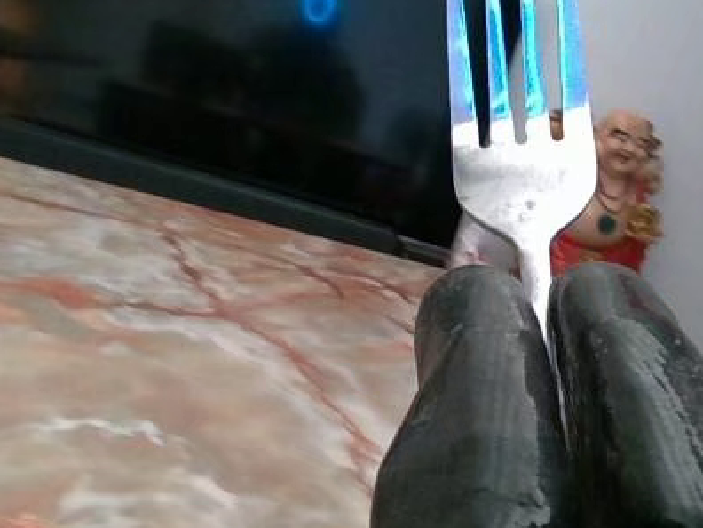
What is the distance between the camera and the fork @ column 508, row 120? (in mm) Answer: 123 mm
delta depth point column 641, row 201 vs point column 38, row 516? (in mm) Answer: 1178 mm
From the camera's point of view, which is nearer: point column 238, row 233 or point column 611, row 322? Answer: point column 611, row 322
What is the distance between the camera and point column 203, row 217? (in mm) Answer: 871 mm
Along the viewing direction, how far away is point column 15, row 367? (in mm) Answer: 439 mm
